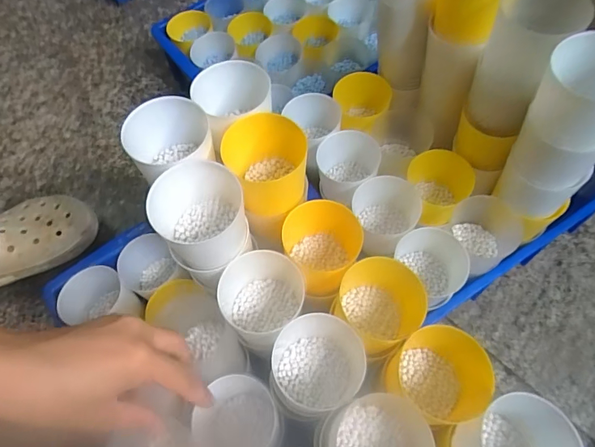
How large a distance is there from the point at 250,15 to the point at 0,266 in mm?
461

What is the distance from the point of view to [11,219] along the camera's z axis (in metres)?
0.526

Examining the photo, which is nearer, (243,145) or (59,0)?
(243,145)

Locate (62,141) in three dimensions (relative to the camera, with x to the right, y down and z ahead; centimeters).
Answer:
(-35.8, -12.5, 64.4)

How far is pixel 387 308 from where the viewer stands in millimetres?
361

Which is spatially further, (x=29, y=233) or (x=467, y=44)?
(x=29, y=233)

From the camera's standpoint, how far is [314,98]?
1.538 feet

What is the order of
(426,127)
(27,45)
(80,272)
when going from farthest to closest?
(27,45) > (426,127) > (80,272)

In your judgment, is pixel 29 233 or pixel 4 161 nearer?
pixel 29 233

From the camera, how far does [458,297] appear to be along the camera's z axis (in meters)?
0.424

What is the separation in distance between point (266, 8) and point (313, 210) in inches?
17.02

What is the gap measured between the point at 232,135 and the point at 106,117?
417 mm

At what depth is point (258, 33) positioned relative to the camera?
628 mm

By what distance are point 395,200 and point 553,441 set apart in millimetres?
245

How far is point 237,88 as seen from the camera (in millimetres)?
375

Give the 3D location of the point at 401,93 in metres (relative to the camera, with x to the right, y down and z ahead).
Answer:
(0.119, -0.148, 0.484)

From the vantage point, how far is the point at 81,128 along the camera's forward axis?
0.653 metres

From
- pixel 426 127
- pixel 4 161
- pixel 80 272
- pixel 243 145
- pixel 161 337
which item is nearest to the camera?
pixel 161 337

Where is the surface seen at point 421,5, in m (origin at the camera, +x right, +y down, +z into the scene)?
(0.118, -0.207, 0.403)

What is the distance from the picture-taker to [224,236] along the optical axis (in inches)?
11.13

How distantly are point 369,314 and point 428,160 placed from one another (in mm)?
185

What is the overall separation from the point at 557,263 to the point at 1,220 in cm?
71.3

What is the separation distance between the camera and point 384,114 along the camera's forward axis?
0.468 meters
